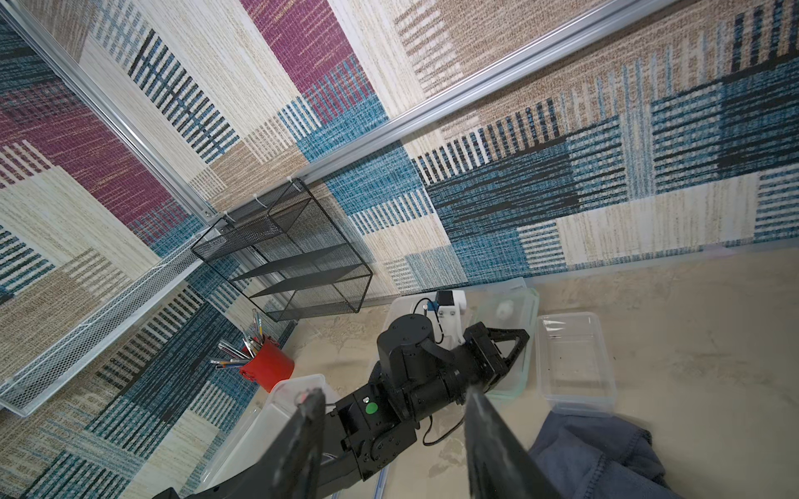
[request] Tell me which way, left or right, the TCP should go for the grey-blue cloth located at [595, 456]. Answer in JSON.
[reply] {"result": "right"}
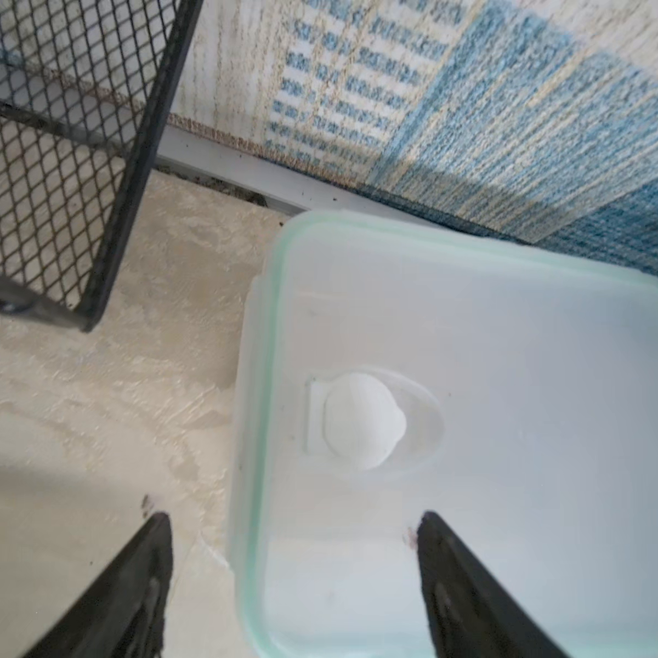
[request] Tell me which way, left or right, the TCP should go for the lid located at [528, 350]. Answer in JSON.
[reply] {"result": "right"}
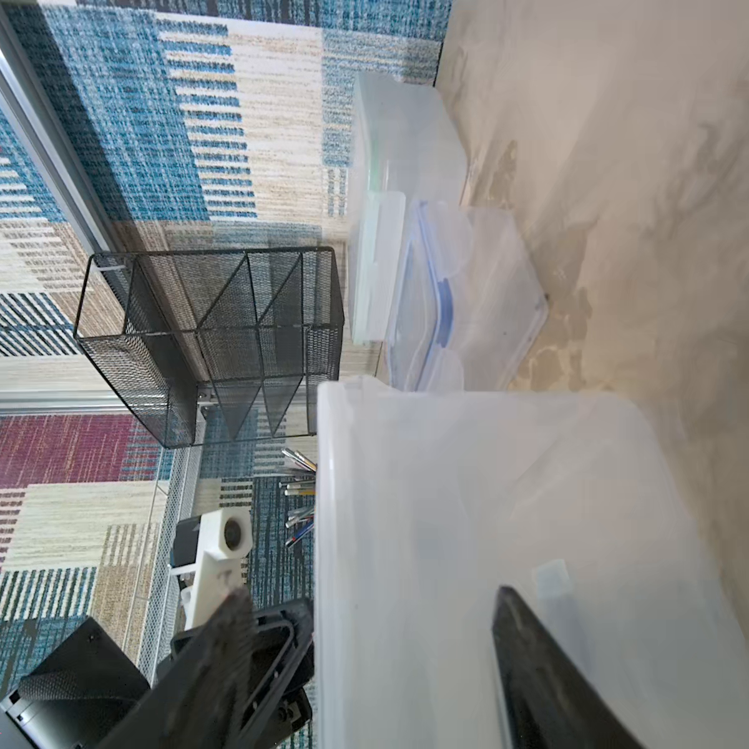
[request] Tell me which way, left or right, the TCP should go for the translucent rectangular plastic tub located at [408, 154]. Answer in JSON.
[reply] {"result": "right"}
